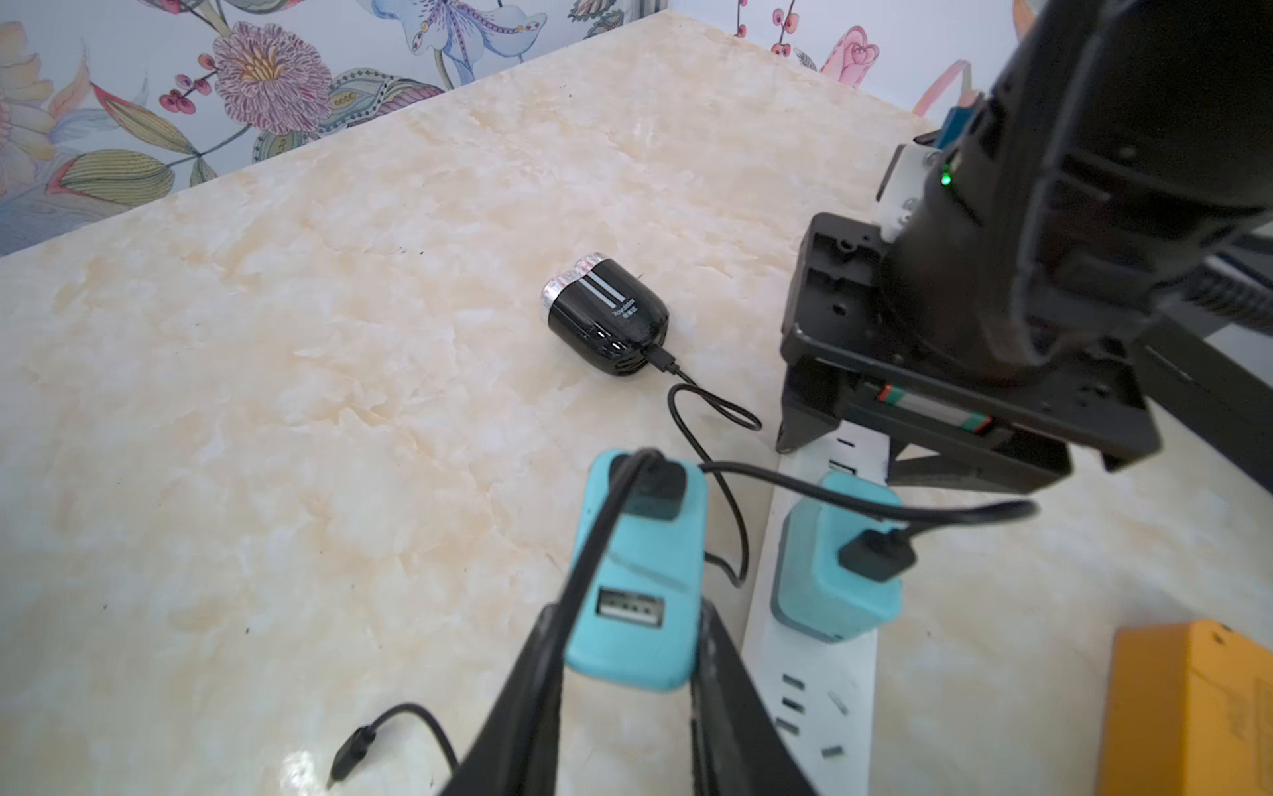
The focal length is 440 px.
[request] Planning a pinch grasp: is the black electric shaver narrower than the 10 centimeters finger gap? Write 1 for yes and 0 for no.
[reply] 1
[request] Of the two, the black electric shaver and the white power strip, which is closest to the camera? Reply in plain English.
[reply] Between the white power strip and the black electric shaver, the nearer to the camera turns out to be the white power strip.
